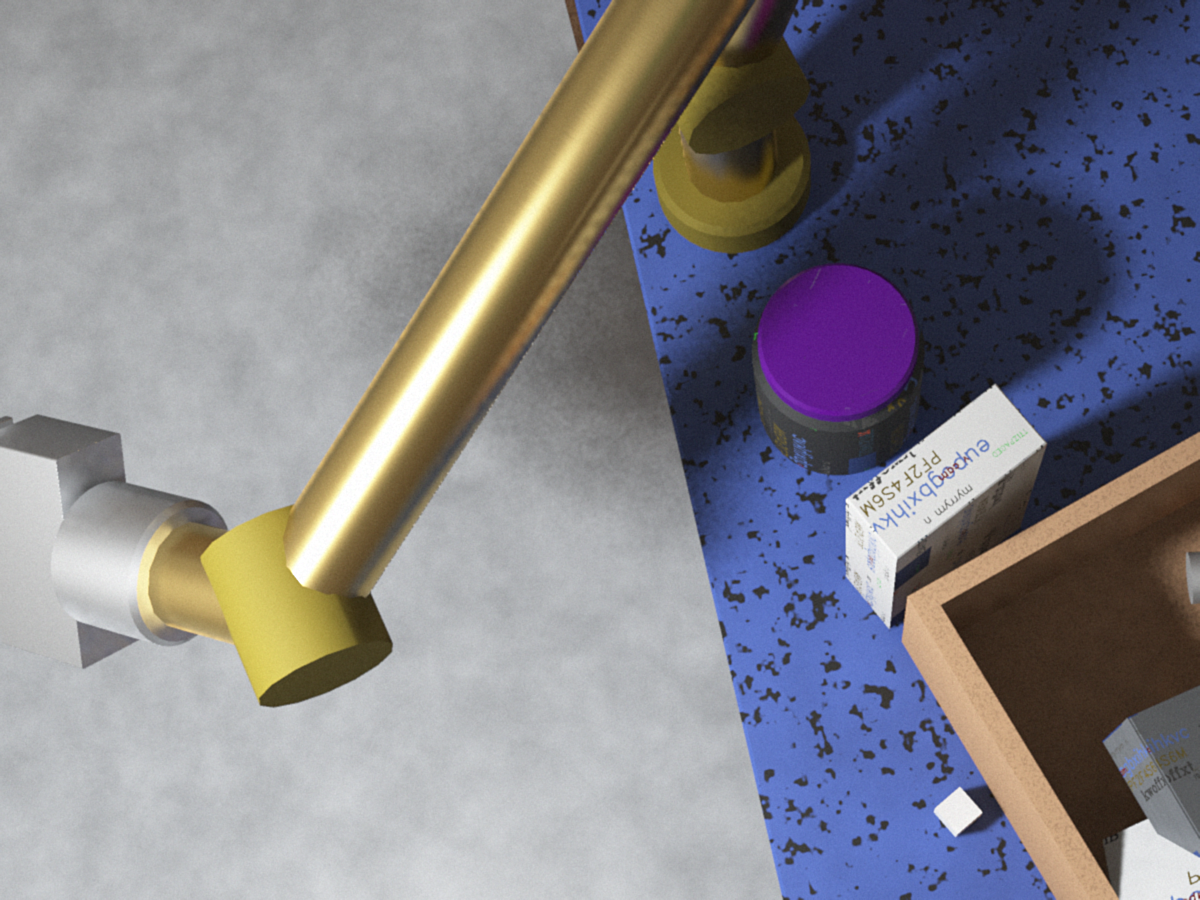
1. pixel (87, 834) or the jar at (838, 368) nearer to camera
The jar at (838, 368)
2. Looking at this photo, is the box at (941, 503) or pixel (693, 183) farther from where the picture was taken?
Pixel (693, 183)
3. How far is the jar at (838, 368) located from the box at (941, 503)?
0.11 m
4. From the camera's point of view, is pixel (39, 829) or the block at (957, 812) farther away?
Pixel (39, 829)
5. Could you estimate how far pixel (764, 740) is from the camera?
1.23 m
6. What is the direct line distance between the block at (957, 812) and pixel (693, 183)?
0.37 m
